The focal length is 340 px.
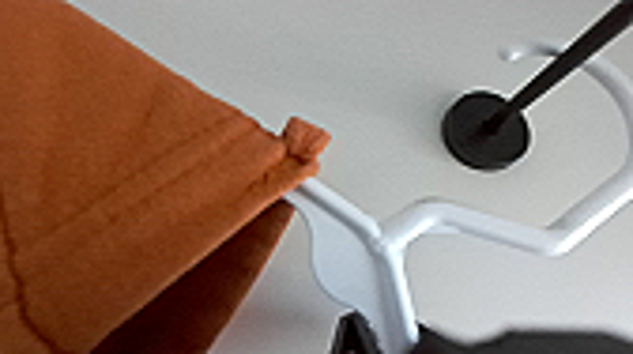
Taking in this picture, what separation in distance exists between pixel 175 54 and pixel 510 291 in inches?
9.44

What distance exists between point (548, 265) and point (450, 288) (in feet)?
0.194

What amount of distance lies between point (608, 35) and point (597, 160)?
0.113 meters

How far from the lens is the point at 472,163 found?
0.198m

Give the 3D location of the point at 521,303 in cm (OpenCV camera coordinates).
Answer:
(11.3, 6.3, 18.1)

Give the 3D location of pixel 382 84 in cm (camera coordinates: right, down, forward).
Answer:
(4.4, -6.4, 21.2)

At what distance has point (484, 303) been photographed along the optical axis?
0.588 ft

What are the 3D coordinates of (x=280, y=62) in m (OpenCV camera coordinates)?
(-0.019, -0.077, 0.210)

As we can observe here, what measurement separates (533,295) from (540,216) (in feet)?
0.154

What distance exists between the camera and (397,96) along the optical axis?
211 mm

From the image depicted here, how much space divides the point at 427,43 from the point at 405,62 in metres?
0.024

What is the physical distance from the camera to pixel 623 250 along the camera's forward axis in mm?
196

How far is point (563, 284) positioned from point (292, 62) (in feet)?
0.666

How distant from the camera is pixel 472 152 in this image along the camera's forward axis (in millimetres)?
200

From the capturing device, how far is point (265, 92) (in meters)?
0.202

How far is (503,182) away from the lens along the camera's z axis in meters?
0.201

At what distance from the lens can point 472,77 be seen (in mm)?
221

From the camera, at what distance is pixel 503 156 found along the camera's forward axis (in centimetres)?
20.1
